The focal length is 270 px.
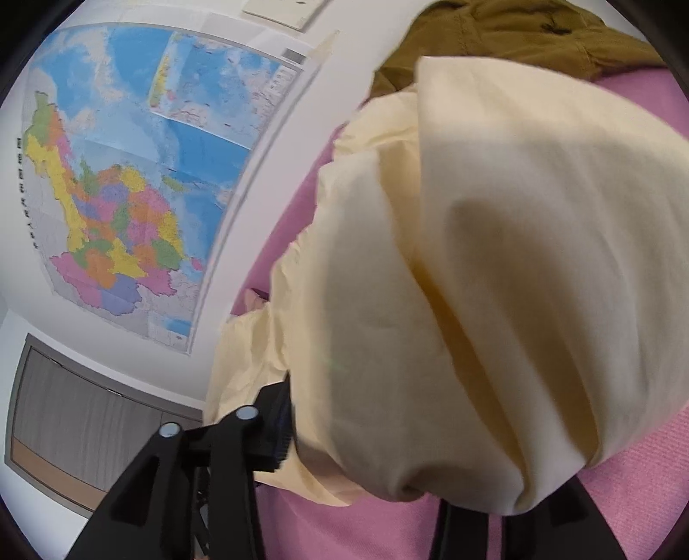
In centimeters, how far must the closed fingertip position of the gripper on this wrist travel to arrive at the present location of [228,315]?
57.3

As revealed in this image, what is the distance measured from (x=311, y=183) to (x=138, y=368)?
1250 mm

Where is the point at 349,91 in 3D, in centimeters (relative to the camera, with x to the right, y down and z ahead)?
(0.5, -25.1, 25.4)

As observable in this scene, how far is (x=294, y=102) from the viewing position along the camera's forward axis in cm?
26.3

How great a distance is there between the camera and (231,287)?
0.537 m

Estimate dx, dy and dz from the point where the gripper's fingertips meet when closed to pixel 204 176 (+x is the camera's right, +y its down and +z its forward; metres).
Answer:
(-0.217, -0.218, 0.204)

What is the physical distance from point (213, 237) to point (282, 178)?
0.587 feet

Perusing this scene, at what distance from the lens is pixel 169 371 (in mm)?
953

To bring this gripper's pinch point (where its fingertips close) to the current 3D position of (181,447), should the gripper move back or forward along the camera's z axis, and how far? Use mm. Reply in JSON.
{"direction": "back", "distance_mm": 70}

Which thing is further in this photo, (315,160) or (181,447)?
(315,160)

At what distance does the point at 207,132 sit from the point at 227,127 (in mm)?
32

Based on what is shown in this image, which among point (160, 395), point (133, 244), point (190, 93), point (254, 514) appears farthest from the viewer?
point (160, 395)

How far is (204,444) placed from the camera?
0.209ft

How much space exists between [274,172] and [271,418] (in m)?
0.354

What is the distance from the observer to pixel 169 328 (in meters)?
0.673

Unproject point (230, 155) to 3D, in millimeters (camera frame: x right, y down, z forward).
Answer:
(-164, -199, 313)

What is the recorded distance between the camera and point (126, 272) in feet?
1.547

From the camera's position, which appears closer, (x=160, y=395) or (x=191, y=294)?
(x=191, y=294)

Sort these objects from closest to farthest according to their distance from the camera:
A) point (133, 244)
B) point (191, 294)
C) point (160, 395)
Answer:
point (133, 244)
point (191, 294)
point (160, 395)

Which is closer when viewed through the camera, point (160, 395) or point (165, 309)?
point (165, 309)

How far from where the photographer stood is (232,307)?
0.591 metres

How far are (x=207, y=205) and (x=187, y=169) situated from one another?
7.3 cm

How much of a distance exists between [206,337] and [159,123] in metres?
0.618

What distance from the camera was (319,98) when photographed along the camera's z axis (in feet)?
0.859

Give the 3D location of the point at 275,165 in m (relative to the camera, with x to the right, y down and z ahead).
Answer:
(-0.100, -0.186, 0.335)

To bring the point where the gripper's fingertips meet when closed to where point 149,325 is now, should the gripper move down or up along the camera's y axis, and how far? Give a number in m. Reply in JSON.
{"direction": "down", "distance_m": 0.054}

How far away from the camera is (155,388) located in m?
1.151
